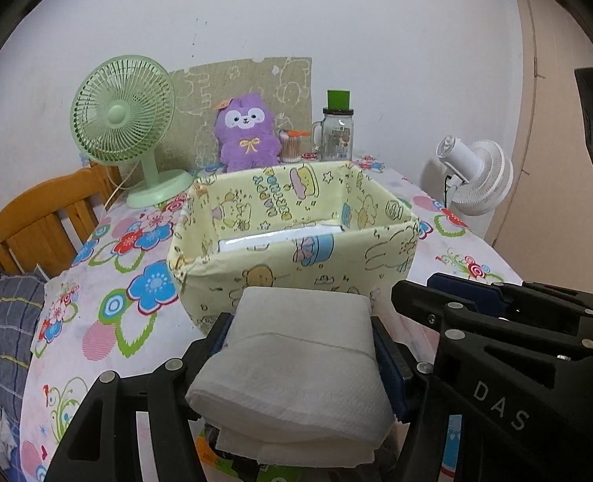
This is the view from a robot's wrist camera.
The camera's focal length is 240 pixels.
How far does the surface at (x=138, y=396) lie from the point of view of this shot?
about 2.1 inches
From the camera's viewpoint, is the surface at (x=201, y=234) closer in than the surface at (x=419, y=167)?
yes
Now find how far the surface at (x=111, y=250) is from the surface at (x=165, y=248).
about 4.8 inches
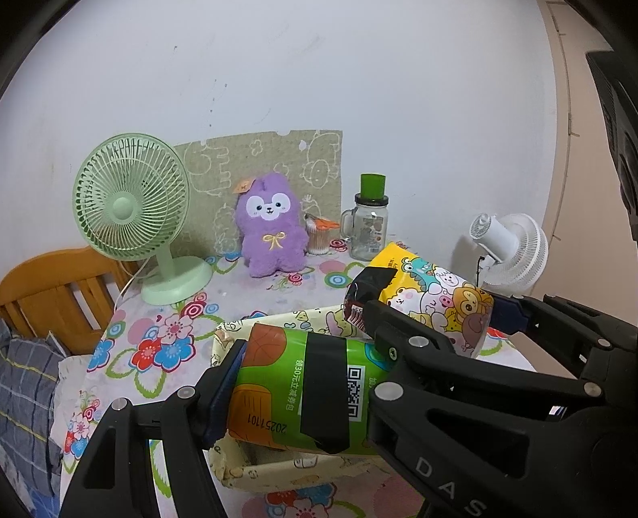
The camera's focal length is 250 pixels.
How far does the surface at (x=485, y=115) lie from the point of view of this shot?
about 23.0 inches
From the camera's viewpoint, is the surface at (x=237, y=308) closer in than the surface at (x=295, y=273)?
yes
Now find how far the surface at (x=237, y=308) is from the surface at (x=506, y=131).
about 40.2 inches
